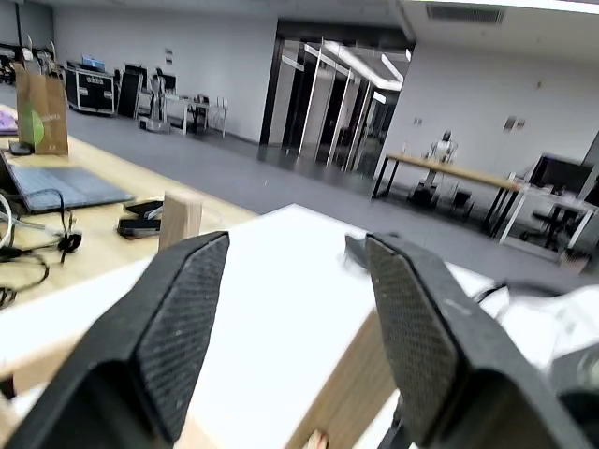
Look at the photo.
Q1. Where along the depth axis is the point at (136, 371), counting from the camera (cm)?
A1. 5.2

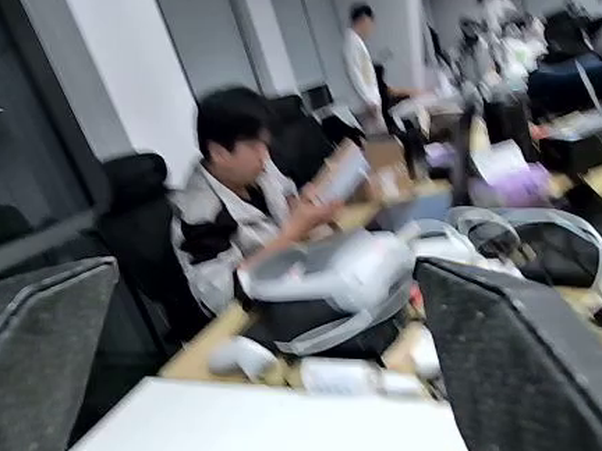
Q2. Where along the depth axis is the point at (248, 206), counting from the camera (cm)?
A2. 108.7

